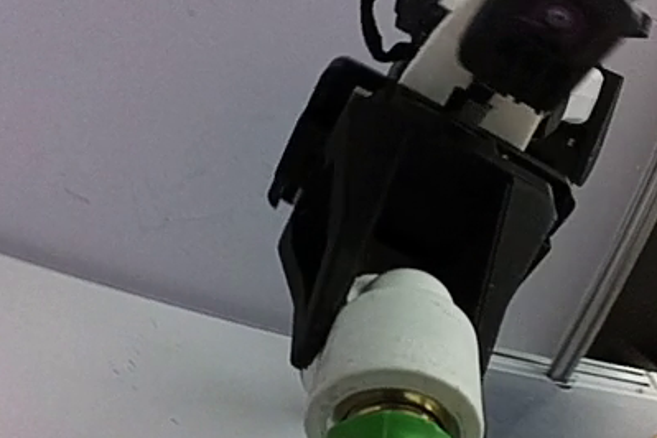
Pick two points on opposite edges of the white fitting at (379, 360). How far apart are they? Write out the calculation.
Actual size ≈ 3.3 cm
Edges: (320, 355), (479, 369)
Apparent size = √((479 - 320)² + (369 - 355)²) = 160 px
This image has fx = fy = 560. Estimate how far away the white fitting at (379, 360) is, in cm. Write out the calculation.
Depth = focal length × actual size / apparent size = 560 × 3.3 / 160 = 11.6 cm
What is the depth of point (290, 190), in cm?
20.9
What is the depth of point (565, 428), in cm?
72.1
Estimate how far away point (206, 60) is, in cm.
62.4
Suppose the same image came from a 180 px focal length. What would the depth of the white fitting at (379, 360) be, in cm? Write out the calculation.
Depth = focal length × actual size / apparent size = 180 × 3.3 / 160 = 3.7 cm
